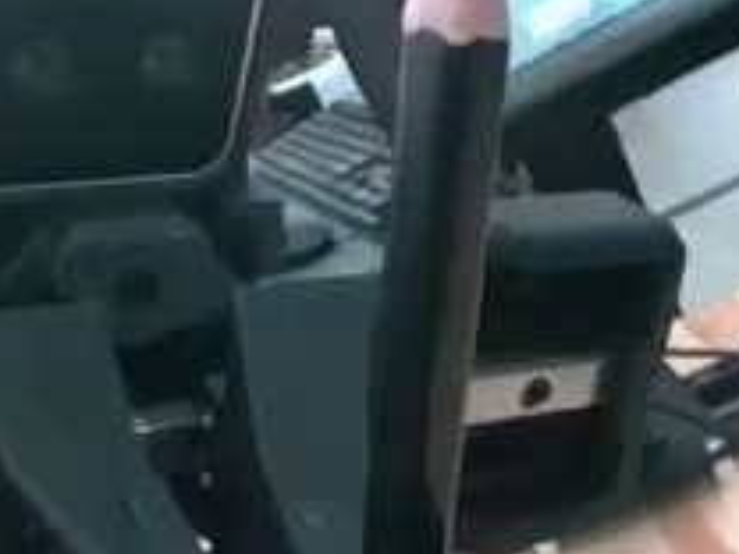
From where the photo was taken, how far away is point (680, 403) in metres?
0.688

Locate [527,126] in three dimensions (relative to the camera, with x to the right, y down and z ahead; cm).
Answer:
(12.5, -12.0, 97.4)

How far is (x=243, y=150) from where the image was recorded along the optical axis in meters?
0.188

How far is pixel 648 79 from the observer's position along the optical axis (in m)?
0.992

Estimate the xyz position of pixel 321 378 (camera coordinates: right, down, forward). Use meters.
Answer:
(-0.007, 0.014, 0.153)

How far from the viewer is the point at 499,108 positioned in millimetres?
80

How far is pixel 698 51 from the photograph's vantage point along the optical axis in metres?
0.993

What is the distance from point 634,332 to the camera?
0.198 metres

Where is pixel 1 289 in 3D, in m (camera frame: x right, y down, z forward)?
(-0.055, 0.002, 0.169)

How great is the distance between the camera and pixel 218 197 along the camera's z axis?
7.44 inches

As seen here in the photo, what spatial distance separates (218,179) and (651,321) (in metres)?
0.076

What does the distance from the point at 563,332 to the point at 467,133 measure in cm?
11.7

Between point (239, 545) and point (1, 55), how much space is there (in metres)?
0.077

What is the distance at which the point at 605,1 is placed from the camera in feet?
3.554

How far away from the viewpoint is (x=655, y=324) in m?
0.199
